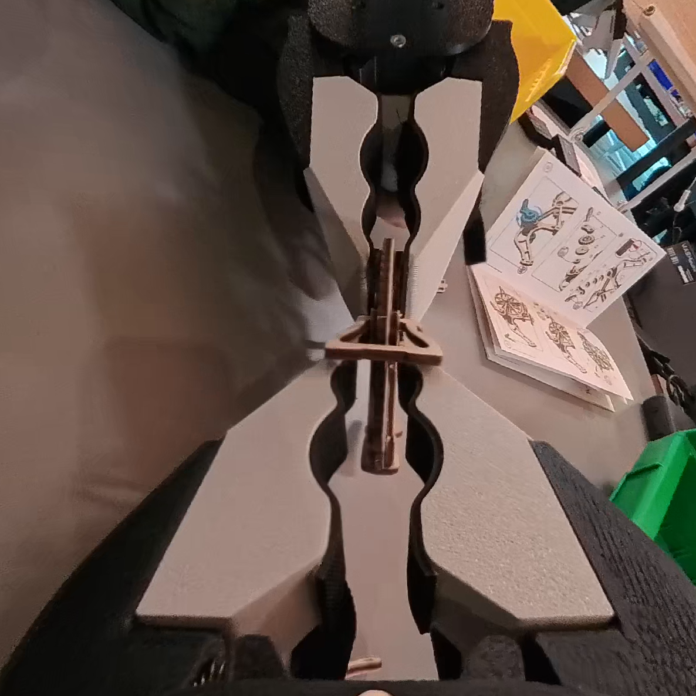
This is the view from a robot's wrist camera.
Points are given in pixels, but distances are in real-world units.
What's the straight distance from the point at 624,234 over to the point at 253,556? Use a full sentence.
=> The real-world distance between the point at 624,234 and the point at 253,556 is approximately 39.7 centimetres.
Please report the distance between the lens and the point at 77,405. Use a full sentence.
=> The camera sees the point at 77,405 at a depth of 15.3 centimetres.
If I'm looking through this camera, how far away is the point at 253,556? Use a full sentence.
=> The distance between the lens and the point at 253,556 is 7.1 centimetres.
